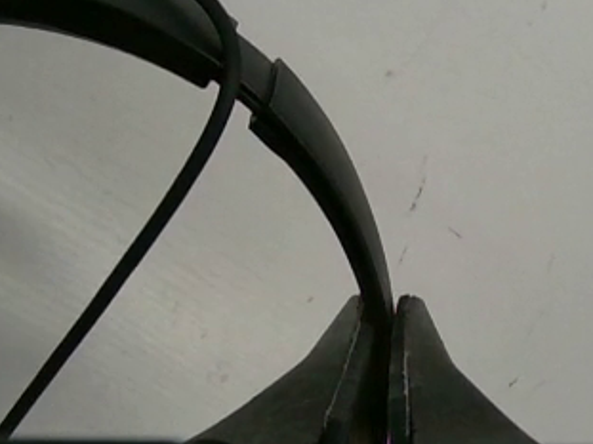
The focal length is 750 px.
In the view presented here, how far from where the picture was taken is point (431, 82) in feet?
1.394

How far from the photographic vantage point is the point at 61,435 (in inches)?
13.14

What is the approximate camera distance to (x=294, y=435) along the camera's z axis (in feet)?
0.262

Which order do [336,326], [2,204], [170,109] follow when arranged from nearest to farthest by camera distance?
[336,326]
[2,204]
[170,109]

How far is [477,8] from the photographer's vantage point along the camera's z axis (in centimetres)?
44.3

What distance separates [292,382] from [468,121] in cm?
35.8

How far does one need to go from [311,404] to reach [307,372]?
0.041ft

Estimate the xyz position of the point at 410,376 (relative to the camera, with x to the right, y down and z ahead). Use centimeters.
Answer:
(1.5, 2.1, 9.8)

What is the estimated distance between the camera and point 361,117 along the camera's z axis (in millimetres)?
404

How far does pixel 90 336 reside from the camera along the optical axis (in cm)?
34.1

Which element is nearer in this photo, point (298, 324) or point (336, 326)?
point (336, 326)

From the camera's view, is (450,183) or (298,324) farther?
(450,183)

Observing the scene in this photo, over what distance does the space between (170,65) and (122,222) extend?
0.252 m

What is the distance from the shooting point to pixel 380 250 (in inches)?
5.13

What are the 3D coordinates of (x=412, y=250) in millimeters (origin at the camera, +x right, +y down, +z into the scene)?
(65, 16, 411)

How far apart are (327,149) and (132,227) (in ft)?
0.808

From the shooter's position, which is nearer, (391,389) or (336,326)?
(391,389)

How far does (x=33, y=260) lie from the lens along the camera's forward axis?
335 millimetres

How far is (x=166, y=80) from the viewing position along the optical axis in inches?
14.30

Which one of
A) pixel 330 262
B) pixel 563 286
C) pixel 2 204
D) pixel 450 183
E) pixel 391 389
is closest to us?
pixel 391 389

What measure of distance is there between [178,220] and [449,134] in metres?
0.164

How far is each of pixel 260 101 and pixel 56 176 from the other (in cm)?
25.1

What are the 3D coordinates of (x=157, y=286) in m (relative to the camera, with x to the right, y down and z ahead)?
(-0.062, 0.030, 0.354)
